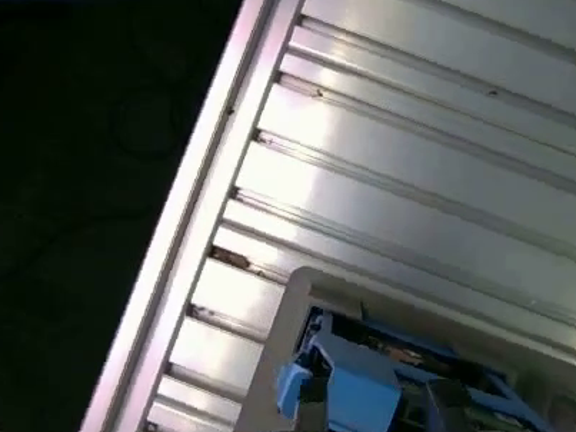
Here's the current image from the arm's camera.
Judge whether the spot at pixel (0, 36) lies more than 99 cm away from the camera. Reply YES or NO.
YES

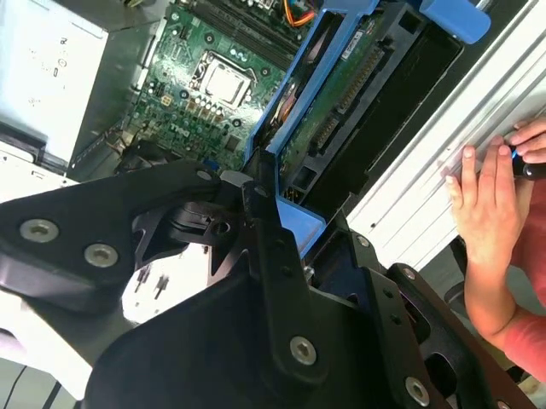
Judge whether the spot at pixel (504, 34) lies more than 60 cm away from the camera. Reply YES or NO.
NO

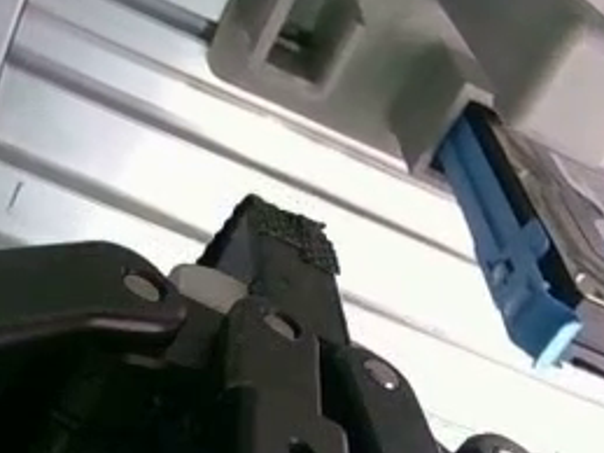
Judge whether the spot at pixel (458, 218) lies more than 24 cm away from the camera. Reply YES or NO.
YES

